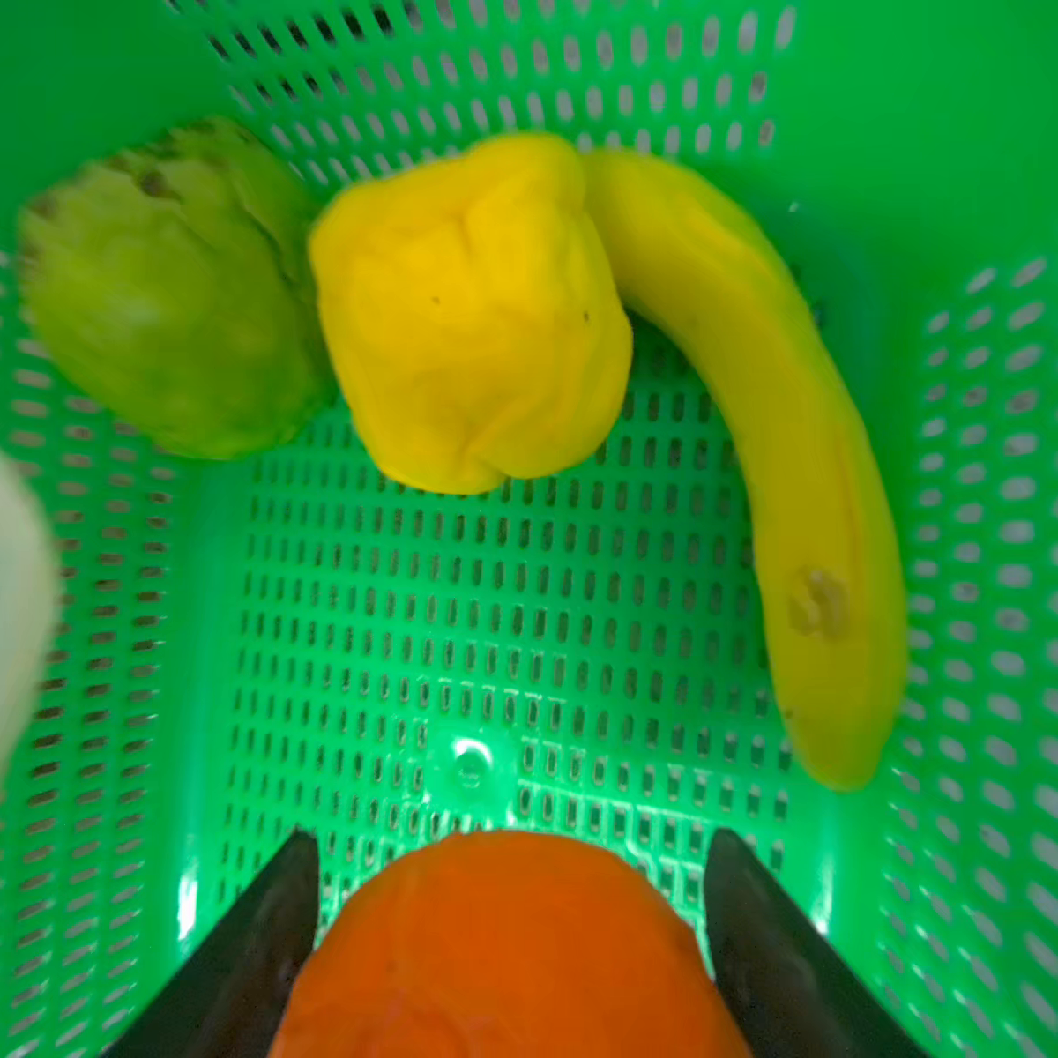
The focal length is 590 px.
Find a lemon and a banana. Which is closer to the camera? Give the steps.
Lemon: at (466, 311), depth ≈ 11.4 cm
Banana: at (778, 439), depth ≈ 13.5 cm
Compare the depths: 11.4 < 13.5
Closer: lemon
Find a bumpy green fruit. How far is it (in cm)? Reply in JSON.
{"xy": [165, 294], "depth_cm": 13.9}
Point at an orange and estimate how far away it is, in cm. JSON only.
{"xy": [504, 944], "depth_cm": 6.6}
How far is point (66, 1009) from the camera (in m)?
0.193
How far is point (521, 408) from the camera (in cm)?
12.3
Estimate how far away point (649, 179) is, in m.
0.139
